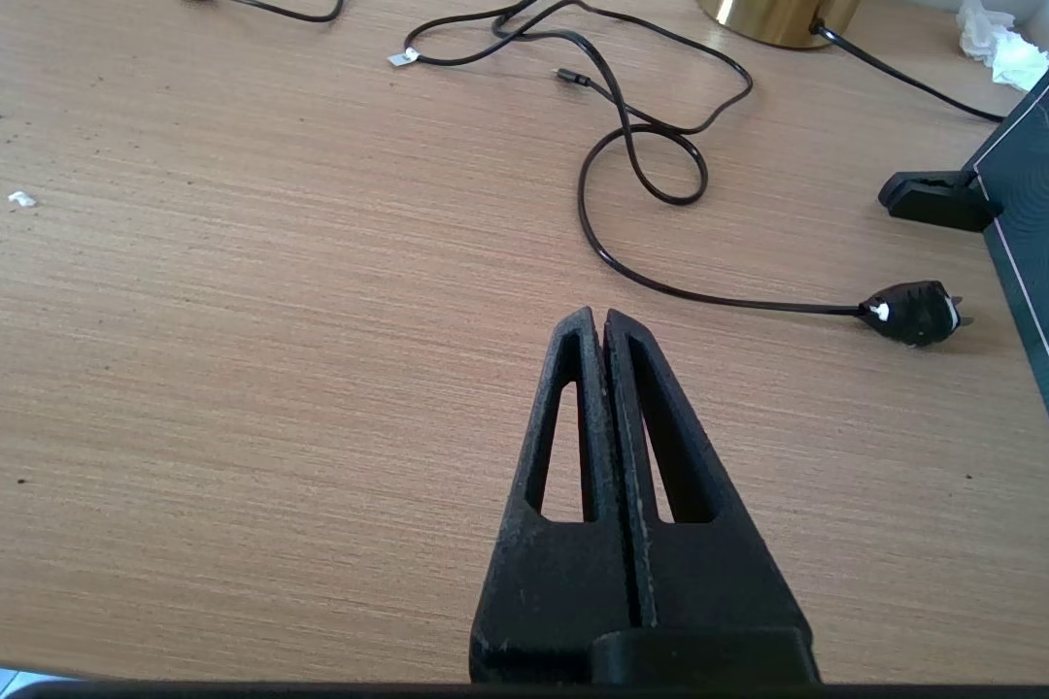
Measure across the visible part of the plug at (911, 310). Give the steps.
Actual size ≈ 3.2 cm
Endpoints: (902, 284), (925, 345)
Size in pixels = √((925 − 902)² + (345 − 284)²) = 65 px
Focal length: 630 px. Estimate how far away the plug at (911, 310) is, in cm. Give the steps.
Depth = focal length × actual size ÷ size in pixels = 630 × 3.2 ÷ 65 = 31.0 cm
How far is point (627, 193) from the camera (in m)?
0.350
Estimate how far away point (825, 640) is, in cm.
23.1
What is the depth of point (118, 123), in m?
0.325
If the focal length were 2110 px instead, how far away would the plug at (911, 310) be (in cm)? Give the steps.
Depth = focal length × actual size ÷ size in pixels = 2110 × 3.2 ÷ 65 = 103.9 cm
